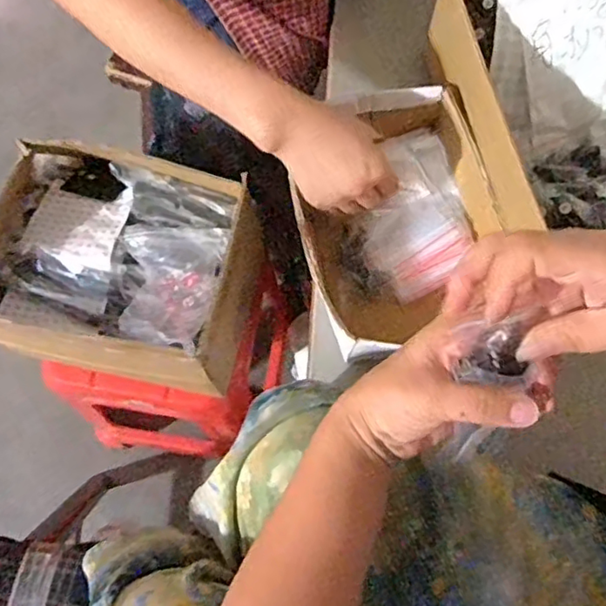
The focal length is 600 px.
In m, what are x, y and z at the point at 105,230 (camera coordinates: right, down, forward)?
(-0.256, -0.094, 0.780)

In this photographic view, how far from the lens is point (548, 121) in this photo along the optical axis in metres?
0.613

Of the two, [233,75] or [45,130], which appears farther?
[45,130]

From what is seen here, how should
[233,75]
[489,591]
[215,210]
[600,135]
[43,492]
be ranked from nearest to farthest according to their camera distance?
1. [489,591]
2. [233,75]
3. [600,135]
4. [215,210]
5. [43,492]

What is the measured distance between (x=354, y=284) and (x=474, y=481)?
0.754 ft

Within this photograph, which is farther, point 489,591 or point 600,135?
point 600,135

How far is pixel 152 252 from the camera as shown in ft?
2.487

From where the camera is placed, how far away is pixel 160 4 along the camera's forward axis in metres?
0.500

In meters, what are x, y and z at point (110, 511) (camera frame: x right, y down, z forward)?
(-0.400, 0.433, 1.249)

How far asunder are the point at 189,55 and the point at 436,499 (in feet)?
1.308

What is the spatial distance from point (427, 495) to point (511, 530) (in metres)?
0.071

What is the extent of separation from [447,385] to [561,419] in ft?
1.699

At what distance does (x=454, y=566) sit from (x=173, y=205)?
1.852 feet

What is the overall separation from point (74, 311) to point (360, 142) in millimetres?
424

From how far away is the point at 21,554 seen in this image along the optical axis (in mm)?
786

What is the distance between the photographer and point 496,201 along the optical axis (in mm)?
553

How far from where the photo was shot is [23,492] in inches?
64.76

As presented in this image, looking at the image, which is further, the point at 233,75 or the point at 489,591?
the point at 233,75

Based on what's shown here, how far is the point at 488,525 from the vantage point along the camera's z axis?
16.30 inches

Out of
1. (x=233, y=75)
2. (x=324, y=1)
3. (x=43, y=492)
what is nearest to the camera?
(x=233, y=75)

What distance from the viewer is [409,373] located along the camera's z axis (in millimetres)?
344

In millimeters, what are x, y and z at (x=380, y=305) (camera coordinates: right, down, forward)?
(75, 2, 580)

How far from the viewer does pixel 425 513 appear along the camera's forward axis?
1.313ft
